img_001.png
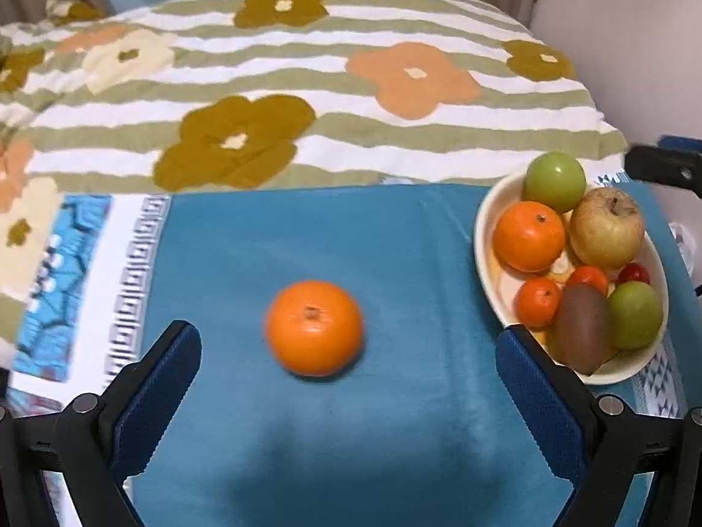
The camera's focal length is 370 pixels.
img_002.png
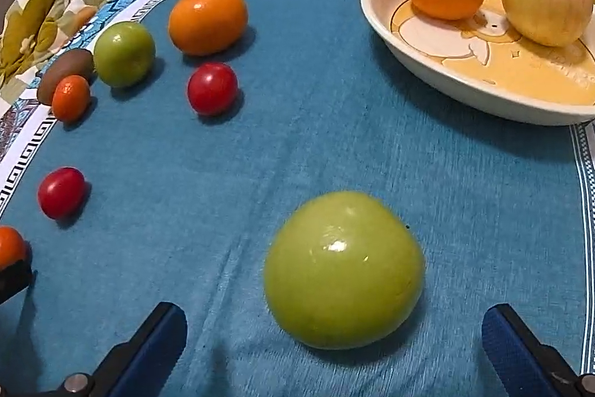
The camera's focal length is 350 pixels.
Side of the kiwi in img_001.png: right.
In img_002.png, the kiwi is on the left.
